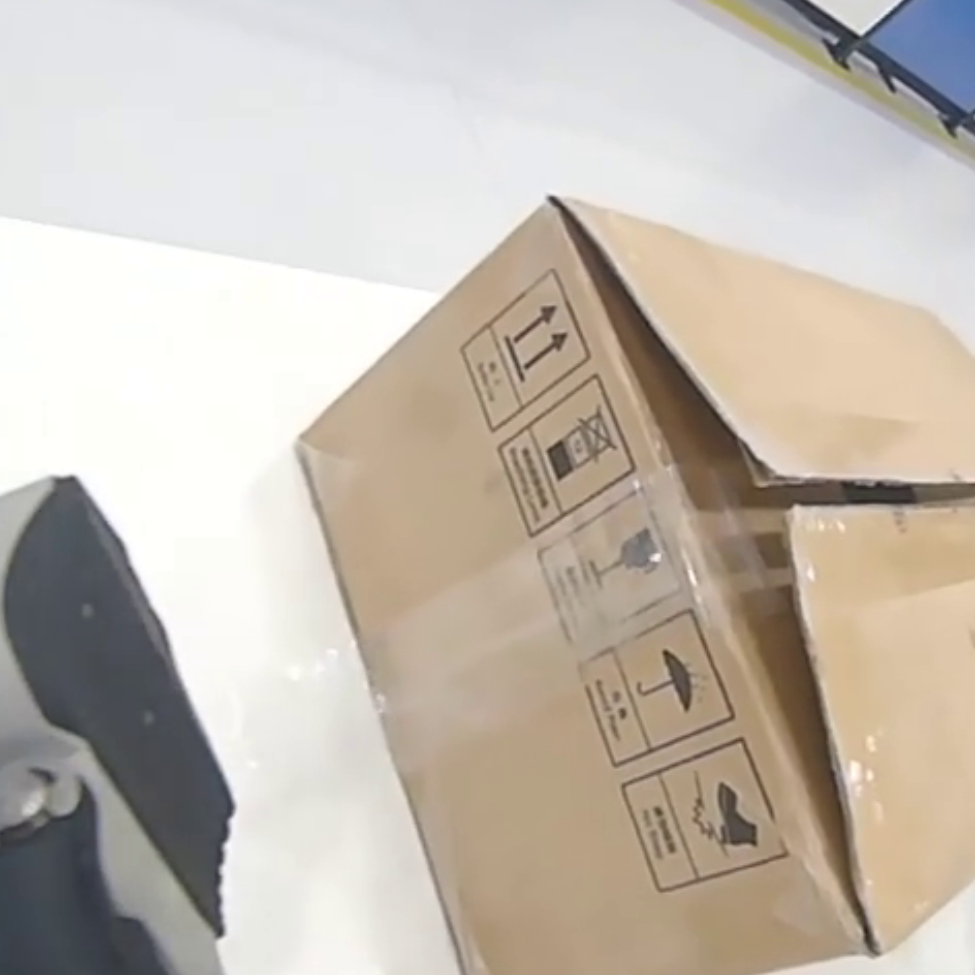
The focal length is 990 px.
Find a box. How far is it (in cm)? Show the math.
Pixel: (695, 560)
Endpoints: (614, 214), (841, 952)
Apparent size = √((841 - 614)² + (952 - 214)²) = 772 px
Real size ≈ 23.1 cm
Depth = focal length · real size / apparent size = 990 · 23.1 / 772 = 29.6 cm
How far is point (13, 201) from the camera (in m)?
1.07
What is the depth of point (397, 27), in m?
1.80
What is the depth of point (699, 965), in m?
0.29
